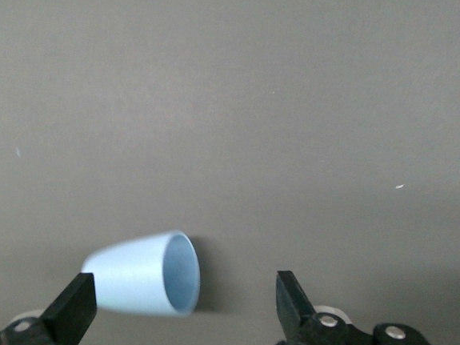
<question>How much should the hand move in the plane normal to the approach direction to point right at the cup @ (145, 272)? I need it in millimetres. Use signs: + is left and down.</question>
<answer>[46, 38]</answer>
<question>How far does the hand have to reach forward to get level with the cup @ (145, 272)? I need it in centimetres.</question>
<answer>11.6</answer>
